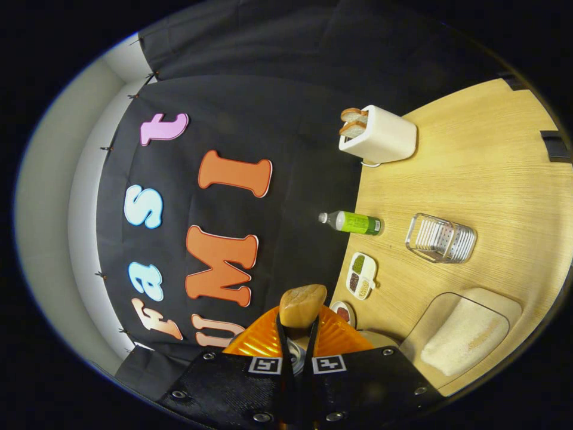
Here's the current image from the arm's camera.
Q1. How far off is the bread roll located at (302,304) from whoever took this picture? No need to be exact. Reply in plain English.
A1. In camera coordinates, the bread roll located at (302,304) has a depth of 10 cm.

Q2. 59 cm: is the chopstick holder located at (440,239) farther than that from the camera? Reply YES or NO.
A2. NO

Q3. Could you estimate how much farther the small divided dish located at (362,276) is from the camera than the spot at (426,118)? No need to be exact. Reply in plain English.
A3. How much farther the small divided dish located at (362,276) is than the spot at (426,118) from the camera: 24 cm.

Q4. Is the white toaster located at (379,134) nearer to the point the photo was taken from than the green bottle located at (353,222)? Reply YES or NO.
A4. YES

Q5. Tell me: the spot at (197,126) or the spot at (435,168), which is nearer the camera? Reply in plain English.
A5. From the camera's viewpoint, the closer of the spot at (197,126) and the spot at (435,168) is the spot at (435,168).

